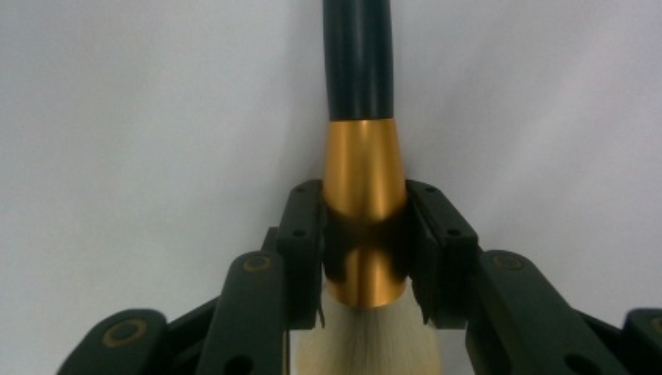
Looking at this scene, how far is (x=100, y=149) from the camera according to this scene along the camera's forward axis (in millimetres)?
98

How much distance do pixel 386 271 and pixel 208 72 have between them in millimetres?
71

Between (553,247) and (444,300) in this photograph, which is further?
(553,247)

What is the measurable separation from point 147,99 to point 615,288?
174 millimetres

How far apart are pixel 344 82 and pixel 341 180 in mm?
22

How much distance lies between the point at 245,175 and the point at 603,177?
0.117m

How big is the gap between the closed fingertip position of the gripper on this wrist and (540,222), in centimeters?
6.3

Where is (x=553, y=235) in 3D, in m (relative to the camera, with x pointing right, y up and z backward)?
(0.078, -0.017, -0.118)

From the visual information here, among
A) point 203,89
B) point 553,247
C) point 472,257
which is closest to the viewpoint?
point 472,257

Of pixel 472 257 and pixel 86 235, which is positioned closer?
pixel 472 257

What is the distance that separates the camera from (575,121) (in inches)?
4.16

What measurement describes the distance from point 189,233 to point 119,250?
2.3cm

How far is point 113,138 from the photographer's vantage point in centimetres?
9.7

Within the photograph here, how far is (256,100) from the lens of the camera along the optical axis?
0.318 ft

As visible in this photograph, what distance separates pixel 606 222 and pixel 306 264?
0.112 meters

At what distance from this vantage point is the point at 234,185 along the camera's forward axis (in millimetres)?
104

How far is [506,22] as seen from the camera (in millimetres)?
95

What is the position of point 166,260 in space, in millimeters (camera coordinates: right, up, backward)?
(-54, -24, -110)

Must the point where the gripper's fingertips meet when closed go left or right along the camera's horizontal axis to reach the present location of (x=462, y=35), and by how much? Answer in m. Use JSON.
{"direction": "right", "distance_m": 0.028}

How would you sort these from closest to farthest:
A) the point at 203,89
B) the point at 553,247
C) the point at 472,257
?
the point at 472,257 → the point at 203,89 → the point at 553,247

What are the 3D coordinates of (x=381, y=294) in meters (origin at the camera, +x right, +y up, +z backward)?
(0.012, -0.025, -0.080)

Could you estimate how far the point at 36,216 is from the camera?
0.337 ft

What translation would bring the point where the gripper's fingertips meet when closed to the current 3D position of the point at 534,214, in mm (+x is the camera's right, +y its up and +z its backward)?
(60, -2, -1)

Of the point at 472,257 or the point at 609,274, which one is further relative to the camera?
the point at 609,274

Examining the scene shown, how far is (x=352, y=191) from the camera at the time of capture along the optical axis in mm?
77

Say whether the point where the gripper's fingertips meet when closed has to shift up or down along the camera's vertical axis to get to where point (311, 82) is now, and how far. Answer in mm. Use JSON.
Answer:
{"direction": "up", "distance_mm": 38}

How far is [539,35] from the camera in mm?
97
